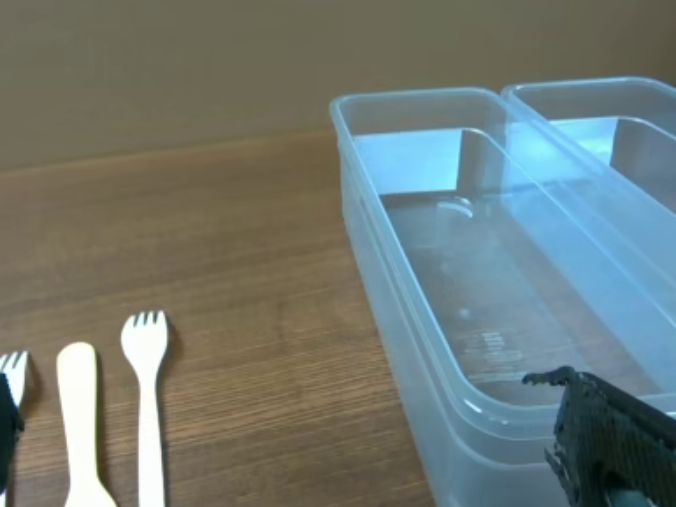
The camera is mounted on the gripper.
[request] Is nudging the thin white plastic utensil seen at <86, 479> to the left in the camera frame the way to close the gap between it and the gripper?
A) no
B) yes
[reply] A
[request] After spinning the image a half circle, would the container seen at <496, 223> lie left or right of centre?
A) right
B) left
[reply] B
